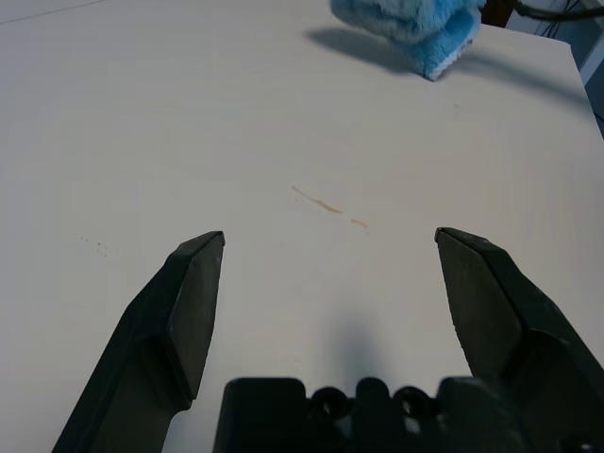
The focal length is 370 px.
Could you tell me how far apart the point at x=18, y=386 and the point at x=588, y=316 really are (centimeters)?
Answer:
about 28.8 cm
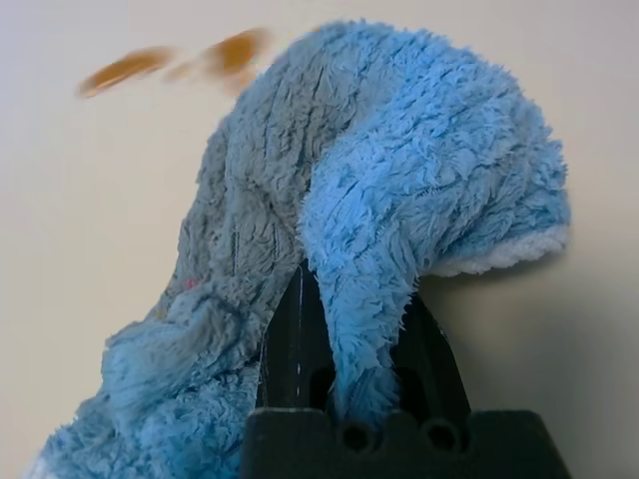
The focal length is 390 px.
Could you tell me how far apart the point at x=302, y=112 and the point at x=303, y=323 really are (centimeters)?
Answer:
about 6.0 cm
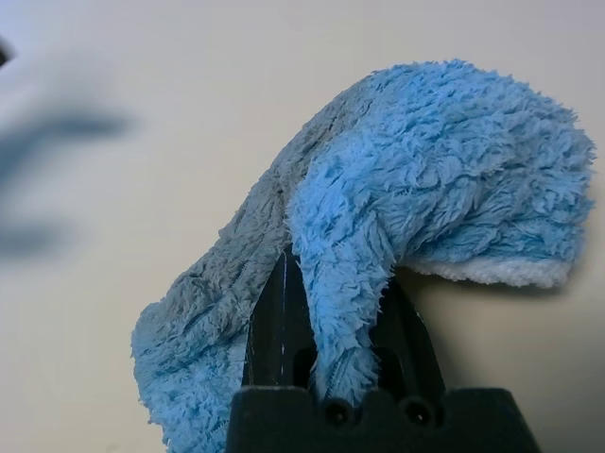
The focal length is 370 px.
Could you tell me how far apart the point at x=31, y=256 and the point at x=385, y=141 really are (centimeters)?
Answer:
about 20.1 cm
